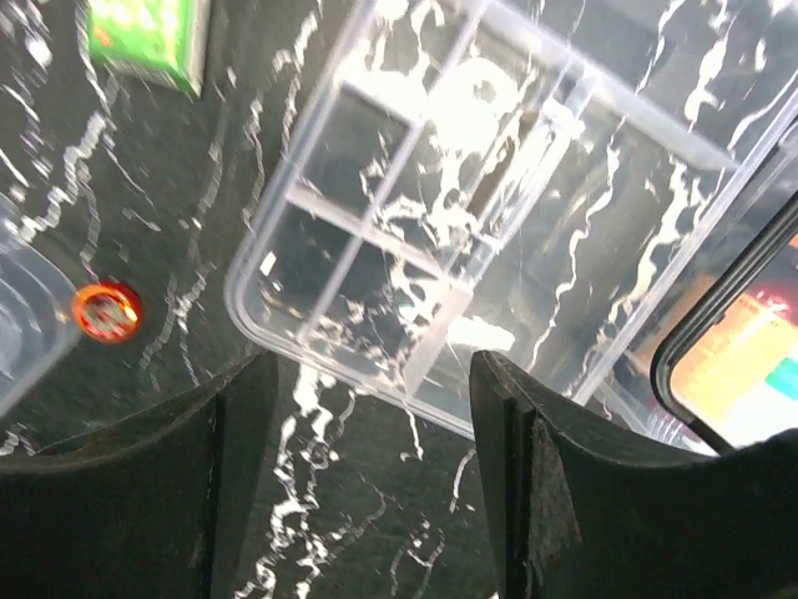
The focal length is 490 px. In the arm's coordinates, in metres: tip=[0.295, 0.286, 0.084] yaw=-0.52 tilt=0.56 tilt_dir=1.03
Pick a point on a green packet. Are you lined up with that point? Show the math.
Green packet: pixel (151, 40)
Spot straight below the gripper: (375, 290)
Gap right in the image ≈ -0.072 m
Gap up in the image ≈ 0.094 m
Image right, in the arm's axes = (cos(yaw), sin(yaw)) = (cos(-0.52), sin(-0.52)) = (0.868, -0.497)
Image up, in the arm's axes = (-sin(yaw), cos(yaw)) = (0.497, 0.868)
Move = gap right × image right + gap up × image up = -0.072 × (0.868, -0.497) + 0.094 × (0.497, 0.868) = (-0.016, 0.117) m
Goal = tip + move = (0.295, 0.286) + (-0.016, 0.117) = (0.279, 0.403) m
Length of the move = √((-0.016)² + 0.117²) = 0.118 m
Lined up (within 0.02 m)? 0.118 ≥ 0.02, so no
